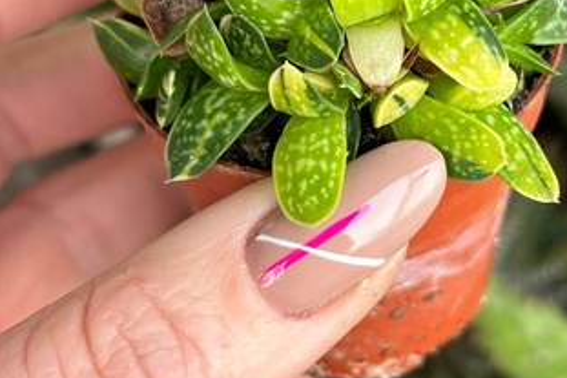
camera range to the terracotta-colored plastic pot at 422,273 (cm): 22.0
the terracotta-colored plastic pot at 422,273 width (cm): 4.4
